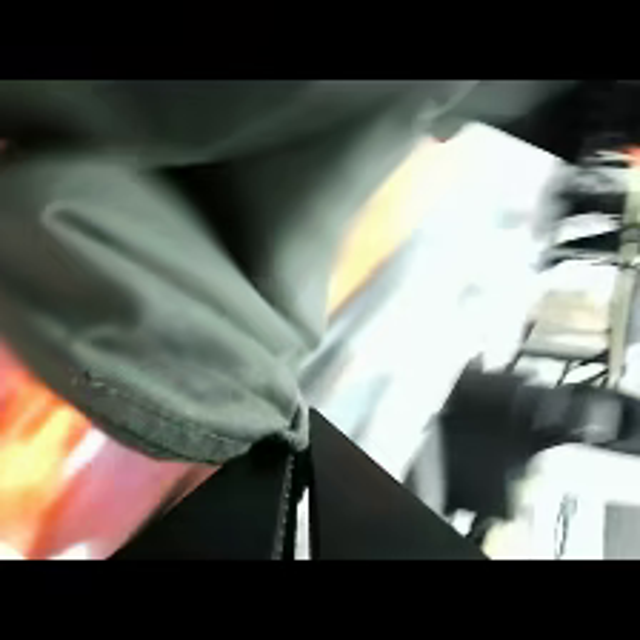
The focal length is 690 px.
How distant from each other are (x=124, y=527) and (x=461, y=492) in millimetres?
412

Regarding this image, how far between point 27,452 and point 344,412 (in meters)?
0.255

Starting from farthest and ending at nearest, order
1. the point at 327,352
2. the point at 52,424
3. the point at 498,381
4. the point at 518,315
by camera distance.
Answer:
the point at 518,315 > the point at 498,381 > the point at 327,352 > the point at 52,424

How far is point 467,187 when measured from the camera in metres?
0.626

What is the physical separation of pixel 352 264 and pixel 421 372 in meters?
0.175

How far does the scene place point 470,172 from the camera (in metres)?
0.626

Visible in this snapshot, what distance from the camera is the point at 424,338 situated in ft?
1.895

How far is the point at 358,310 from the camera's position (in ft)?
1.501

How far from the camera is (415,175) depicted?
1.680ft

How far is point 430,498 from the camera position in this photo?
623 mm

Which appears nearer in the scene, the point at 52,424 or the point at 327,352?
the point at 52,424

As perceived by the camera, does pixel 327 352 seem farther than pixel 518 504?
No

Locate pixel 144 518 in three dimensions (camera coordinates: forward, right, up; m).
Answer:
(0.291, -0.065, -0.080)

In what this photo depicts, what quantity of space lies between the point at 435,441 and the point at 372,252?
229 millimetres

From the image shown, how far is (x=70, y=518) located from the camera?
0.256 m

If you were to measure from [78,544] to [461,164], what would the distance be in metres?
0.467

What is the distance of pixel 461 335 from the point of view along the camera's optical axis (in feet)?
2.197

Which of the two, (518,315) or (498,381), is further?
(518,315)

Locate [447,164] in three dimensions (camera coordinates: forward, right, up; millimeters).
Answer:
(570, 123, 138)

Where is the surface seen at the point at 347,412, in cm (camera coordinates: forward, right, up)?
(46.1, 3.3, -5.5)

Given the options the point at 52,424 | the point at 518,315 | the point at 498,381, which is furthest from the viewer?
the point at 518,315

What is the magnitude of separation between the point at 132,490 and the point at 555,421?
0.396 m

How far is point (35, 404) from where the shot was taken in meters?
0.235
